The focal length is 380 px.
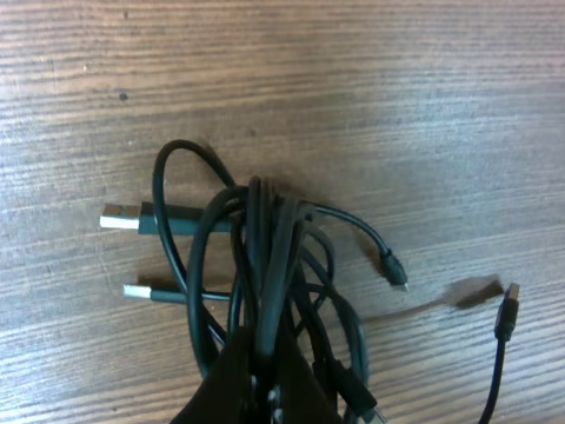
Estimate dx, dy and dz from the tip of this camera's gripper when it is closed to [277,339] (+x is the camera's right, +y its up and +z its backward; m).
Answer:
(0.004, 0.006, 0.011)

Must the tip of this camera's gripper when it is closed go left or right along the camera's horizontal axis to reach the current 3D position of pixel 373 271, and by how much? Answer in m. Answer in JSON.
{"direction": "right", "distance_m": 0.052}

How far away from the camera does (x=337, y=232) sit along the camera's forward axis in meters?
0.19

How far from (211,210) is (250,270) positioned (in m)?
0.05

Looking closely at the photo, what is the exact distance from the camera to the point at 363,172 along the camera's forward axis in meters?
0.18

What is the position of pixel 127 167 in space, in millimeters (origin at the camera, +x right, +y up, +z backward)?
(-63, 18, -154)

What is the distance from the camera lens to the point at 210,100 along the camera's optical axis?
6.22 inches

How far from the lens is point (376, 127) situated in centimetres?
18.3

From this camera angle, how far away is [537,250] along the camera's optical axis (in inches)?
9.03

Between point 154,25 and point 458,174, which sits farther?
point 458,174

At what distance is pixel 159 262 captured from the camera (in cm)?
16.5

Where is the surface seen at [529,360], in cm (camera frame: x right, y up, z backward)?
(15.7, -9.5, -24.8)

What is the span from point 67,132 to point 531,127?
0.745 ft

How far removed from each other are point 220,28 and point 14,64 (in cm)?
7.8

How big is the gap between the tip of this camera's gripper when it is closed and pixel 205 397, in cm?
3.6

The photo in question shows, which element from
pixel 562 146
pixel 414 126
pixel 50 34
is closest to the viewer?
pixel 50 34

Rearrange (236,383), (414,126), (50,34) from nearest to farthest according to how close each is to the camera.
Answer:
(236,383) → (50,34) → (414,126)

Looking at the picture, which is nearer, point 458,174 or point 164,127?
point 164,127

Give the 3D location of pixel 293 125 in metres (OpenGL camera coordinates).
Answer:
(0.005, 0.038, -0.171)

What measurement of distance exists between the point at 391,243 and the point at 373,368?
0.07 m

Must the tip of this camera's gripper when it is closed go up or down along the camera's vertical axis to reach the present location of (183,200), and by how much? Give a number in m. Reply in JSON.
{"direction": "up", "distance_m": 0.039}

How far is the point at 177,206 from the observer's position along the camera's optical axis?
162 mm

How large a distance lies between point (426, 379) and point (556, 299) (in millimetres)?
98

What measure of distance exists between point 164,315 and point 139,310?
1.1 centimetres

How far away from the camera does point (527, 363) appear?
248 mm

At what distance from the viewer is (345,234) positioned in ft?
0.62

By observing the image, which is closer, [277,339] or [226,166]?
[277,339]
